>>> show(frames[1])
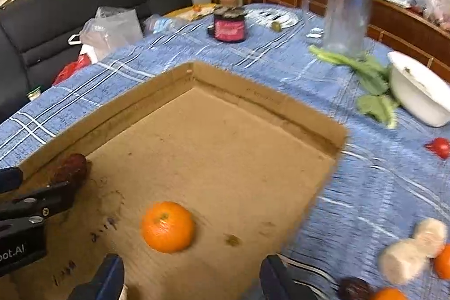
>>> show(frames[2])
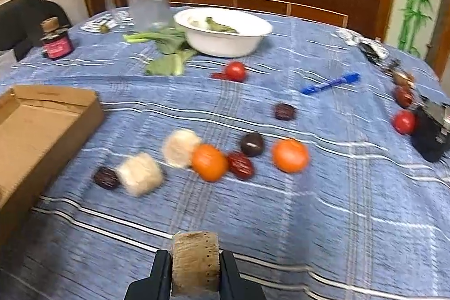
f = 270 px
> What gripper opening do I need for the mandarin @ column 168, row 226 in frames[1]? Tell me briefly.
The breadth of the mandarin @ column 168, row 226 in frames[1] is about 0.037 meters.
